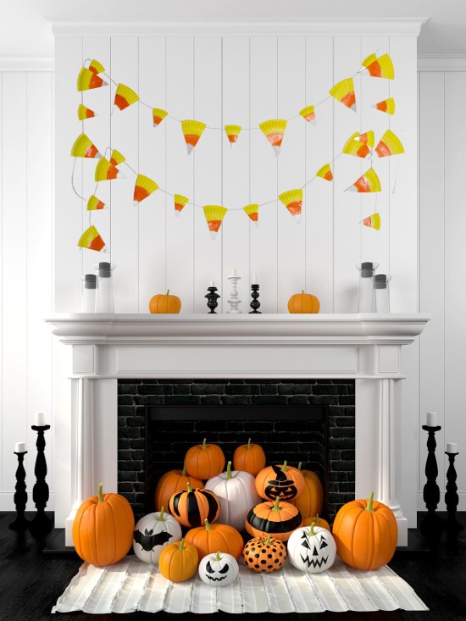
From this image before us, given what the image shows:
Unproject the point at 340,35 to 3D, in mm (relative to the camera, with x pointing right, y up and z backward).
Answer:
(569, 1462, -2822)

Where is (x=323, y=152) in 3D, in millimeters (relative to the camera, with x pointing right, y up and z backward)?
(483, 849, -2848)

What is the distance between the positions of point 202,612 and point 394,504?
3.63ft

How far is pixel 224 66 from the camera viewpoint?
2834 mm

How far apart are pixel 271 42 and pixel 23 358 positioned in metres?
2.28

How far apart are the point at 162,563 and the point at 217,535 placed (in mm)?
262

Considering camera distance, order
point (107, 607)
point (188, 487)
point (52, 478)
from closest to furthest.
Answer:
point (107, 607) → point (188, 487) → point (52, 478)

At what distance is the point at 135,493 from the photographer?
2666 millimetres

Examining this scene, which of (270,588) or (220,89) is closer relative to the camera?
(270,588)

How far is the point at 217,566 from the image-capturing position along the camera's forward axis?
219cm

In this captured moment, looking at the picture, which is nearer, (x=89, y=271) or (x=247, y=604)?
(x=247, y=604)

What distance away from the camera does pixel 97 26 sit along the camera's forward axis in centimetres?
280

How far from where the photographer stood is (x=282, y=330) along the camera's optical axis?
2.57 metres

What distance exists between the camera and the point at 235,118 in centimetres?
284

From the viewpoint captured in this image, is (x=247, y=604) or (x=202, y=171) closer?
(x=247, y=604)

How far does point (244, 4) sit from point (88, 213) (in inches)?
51.6

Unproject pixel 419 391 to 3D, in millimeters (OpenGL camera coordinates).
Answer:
(1110, -483, -3160)

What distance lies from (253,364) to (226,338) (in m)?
0.19

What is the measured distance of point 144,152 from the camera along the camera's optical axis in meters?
2.84

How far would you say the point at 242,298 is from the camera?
2.83m

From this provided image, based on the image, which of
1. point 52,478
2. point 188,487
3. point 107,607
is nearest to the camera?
point 107,607

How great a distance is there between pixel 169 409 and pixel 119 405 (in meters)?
0.25

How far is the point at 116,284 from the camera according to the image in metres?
2.83
